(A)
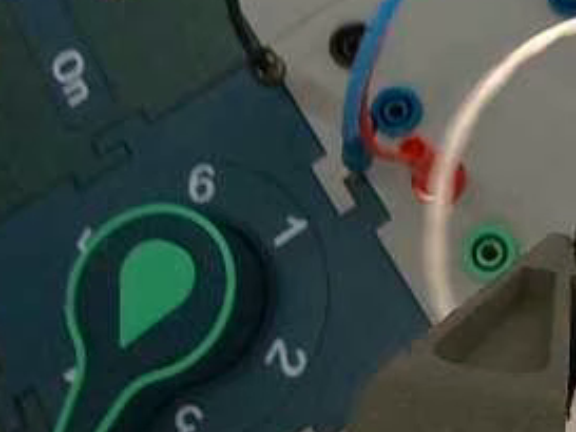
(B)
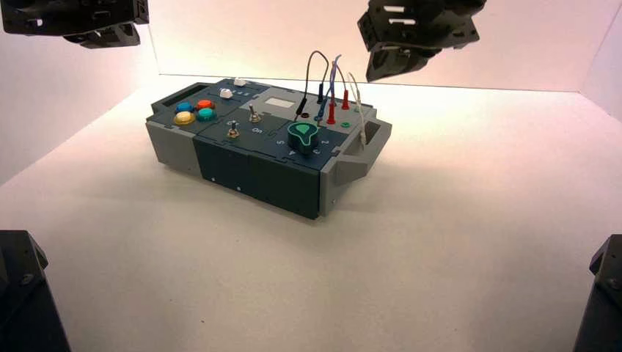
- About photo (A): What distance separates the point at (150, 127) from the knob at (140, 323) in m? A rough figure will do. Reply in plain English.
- I get 0.06 m.
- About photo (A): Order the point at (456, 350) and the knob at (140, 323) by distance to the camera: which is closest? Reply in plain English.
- The point at (456, 350) is closest.
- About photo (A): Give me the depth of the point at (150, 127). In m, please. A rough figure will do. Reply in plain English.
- It's roughly 0.27 m from the lens.
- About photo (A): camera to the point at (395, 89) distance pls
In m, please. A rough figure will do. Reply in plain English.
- Somewhere near 0.24 m.
